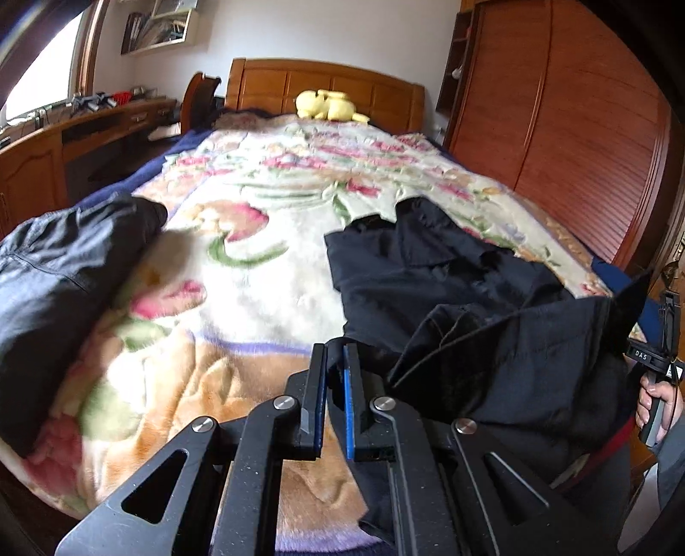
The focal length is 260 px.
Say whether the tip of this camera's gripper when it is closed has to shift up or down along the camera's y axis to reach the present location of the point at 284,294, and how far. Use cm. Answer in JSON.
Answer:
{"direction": "up", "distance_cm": 2.7}

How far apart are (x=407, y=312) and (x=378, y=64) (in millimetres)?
1997

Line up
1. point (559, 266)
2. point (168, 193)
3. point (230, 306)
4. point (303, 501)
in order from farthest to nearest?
1. point (559, 266)
2. point (168, 193)
3. point (230, 306)
4. point (303, 501)

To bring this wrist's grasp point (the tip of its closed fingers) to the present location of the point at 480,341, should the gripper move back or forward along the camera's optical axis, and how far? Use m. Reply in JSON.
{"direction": "forward", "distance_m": 0.032}

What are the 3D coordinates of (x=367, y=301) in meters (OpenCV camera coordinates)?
(0.027, 0.013, 0.234)

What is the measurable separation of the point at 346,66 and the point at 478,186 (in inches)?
52.74

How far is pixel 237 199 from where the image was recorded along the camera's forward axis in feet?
1.39

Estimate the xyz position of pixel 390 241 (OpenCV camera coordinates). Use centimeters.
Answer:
(7.0, -5.9, 33.6)

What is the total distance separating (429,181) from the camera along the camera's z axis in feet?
2.48

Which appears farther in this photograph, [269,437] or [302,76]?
[302,76]

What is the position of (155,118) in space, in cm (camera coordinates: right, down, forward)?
(-111.4, -103.3, 107.8)

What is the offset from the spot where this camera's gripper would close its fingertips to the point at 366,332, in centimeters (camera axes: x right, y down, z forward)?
(2.5, 0.3, 8.1)

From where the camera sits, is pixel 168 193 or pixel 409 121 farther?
pixel 409 121

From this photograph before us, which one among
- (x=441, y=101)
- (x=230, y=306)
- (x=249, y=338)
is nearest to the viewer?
(x=249, y=338)

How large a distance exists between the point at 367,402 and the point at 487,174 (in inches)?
59.28

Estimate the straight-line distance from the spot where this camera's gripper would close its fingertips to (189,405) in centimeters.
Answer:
10.1

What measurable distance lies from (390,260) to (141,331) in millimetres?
268

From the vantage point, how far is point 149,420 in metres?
0.12

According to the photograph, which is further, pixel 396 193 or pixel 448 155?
pixel 448 155

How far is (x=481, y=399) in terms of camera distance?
16.2 cm

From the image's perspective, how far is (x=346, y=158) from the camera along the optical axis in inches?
32.41

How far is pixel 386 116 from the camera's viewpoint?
60.86 inches

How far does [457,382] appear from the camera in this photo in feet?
0.53

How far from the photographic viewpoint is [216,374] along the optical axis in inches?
6.31

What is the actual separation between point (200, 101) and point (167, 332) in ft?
4.17

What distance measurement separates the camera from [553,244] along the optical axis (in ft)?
1.83

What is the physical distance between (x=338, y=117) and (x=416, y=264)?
4.681 ft
